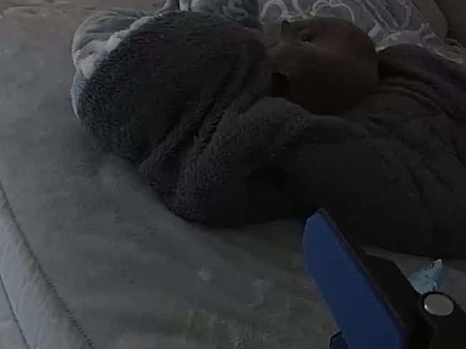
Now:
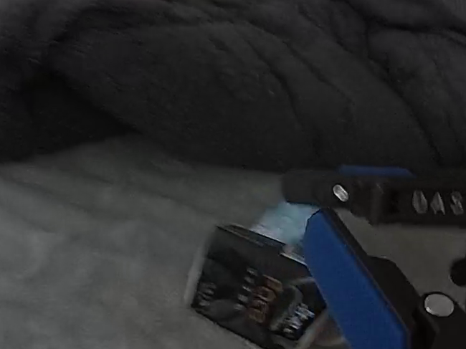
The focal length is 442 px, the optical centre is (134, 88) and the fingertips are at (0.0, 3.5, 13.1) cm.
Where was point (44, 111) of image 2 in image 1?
[258, 195]
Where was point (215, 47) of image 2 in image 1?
[379, 159]
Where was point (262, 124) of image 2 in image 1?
[402, 217]
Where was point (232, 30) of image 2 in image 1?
[388, 145]
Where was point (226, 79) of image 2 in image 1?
[385, 183]
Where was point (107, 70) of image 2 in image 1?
[312, 170]
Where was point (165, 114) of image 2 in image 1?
[344, 205]
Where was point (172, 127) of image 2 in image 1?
[345, 214]
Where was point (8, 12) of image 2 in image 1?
[256, 124]
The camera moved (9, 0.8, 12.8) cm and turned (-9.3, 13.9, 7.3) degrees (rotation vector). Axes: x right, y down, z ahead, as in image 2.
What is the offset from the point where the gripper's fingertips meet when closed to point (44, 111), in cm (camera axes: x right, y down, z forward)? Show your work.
Same point in image 1: (258, 195)
Lens distortion: too large to triangulate
Depth by eye: about 30.7 cm
Right of the camera = (x - centre x) * depth / focal length = (44 - 134) * 30.7 / 442 = -6.3 cm
Down from the camera = (y - centre y) * depth / focal length = (111 - 88) * 30.7 / 442 = 1.6 cm
Offset = (right, down, depth) - fingertips = (-6.3, 1.6, 30.7) - (0.0, 3.5, 13.1) = (-6.3, -1.9, 17.6) cm
If I closed now, would that point be between the fingertips? no
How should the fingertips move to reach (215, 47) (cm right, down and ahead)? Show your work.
Same point in image 1: (379, 159)
Lens distortion: too large to triangulate
Depth by eye: about 33.3 cm
Right of the camera = (x - centre x) * depth / focal length = (215 - 134) * 33.3 / 442 = 6.1 cm
Down from the camera = (y - centre y) * depth / focal length = (47 - 88) * 33.3 / 442 = -3.1 cm
Offset = (right, down, depth) - fingertips = (6.1, -3.1, 33.3) - (0.0, 3.5, 13.1) = (6.1, -6.6, 20.2) cm
If I closed now, would that point be between the fingertips? no
